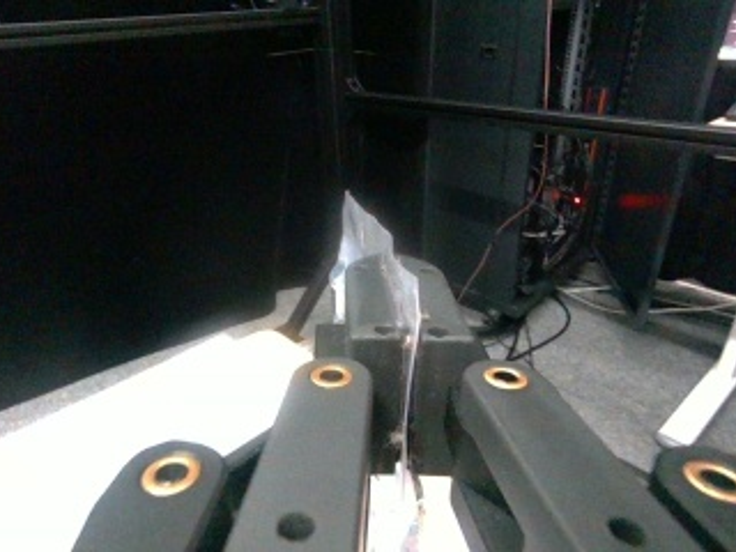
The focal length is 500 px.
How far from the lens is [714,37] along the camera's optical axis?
1.132 meters

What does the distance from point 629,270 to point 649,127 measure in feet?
2.819

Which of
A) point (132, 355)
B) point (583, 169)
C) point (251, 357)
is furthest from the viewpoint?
point (583, 169)

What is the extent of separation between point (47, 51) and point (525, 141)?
3.637 ft

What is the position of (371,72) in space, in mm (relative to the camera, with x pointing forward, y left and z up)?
(1453, -8, 592)

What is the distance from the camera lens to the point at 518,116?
0.996 metres

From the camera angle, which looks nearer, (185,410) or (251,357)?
(185,410)

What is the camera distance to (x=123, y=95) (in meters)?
1.010

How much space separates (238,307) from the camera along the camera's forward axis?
4.767 ft

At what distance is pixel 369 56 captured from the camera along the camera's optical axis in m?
1.435

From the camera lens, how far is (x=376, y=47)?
141.6 cm

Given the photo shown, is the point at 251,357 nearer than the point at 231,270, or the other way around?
the point at 251,357

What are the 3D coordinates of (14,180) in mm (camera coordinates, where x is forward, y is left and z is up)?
(938, 694, 188)

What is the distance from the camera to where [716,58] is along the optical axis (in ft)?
3.747

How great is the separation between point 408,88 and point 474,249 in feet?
1.730

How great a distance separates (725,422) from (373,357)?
1.564m

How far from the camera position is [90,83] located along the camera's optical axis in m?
0.961
